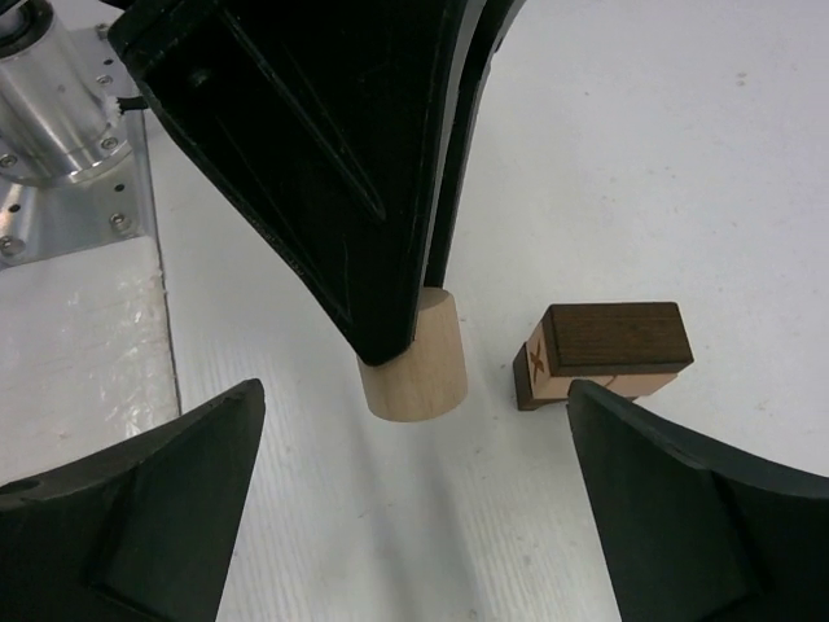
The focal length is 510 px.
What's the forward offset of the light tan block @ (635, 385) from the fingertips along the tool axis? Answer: 4.8 centimetres
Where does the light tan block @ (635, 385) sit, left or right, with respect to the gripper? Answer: Right
